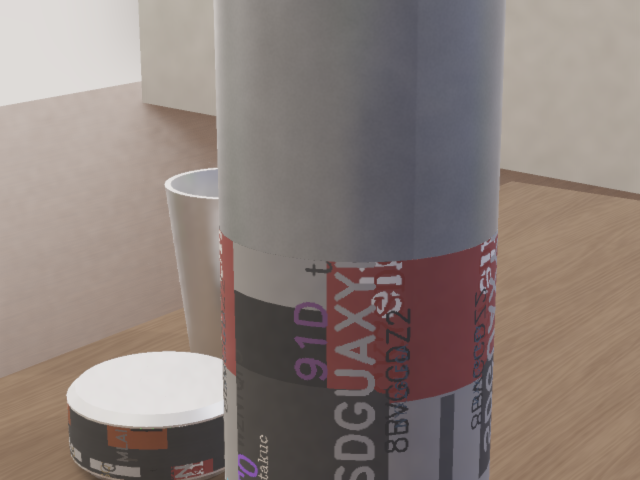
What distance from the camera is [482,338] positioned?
396 mm

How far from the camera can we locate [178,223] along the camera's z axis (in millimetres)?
685

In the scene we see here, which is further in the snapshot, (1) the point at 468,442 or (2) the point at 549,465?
(2) the point at 549,465

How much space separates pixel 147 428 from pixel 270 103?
238 millimetres

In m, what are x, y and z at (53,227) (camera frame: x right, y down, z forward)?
(-0.801, -0.038, 3.880)

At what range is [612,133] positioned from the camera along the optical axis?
4.290m

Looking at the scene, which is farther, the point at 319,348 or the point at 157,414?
the point at 157,414

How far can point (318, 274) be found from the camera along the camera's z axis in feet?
1.213

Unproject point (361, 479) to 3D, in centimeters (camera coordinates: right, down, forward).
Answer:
(1.2, 7.1, 38.5)

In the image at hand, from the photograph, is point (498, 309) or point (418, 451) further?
point (498, 309)

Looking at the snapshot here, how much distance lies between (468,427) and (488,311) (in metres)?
0.036

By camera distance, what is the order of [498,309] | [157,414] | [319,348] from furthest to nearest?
1. [498,309]
2. [157,414]
3. [319,348]

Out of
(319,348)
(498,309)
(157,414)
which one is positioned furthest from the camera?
(498,309)

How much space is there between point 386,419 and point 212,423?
20.2cm

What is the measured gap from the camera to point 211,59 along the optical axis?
220.67 inches

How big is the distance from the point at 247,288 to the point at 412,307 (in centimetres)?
5.0

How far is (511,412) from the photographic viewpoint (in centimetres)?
65.0

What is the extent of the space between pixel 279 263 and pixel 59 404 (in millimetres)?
322

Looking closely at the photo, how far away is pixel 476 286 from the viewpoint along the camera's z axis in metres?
0.387

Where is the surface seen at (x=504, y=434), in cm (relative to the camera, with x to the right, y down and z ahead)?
(8.9, 9.4, 62.5)

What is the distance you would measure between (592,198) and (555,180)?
3.432 meters

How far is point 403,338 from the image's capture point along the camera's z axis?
0.375 meters

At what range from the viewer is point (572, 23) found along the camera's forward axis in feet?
14.149
